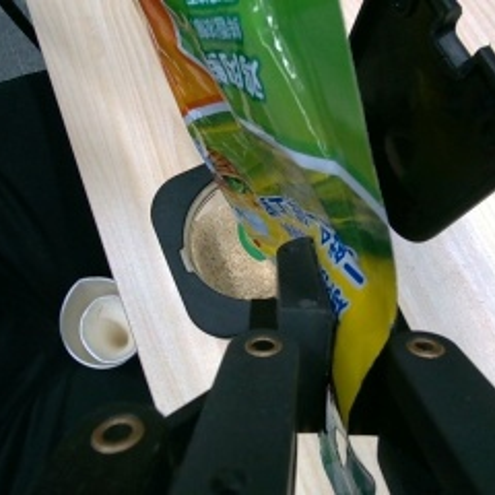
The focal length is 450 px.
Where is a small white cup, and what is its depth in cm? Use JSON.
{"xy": [93, 324], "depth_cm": 40.1}
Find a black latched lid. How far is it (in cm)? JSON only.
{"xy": [442, 97], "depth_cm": 12.7}
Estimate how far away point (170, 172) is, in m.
0.282
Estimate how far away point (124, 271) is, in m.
0.266
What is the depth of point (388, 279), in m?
0.073
